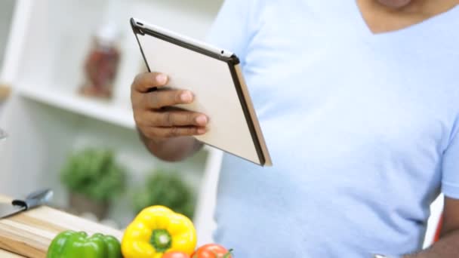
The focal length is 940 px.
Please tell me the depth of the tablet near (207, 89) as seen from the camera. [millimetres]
1264 mm.
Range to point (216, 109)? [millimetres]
1283 mm.
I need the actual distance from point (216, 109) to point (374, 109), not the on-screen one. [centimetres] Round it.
26 cm.
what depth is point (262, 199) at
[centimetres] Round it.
144 cm.
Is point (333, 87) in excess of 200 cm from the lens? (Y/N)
N.
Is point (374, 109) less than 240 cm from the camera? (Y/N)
Y.
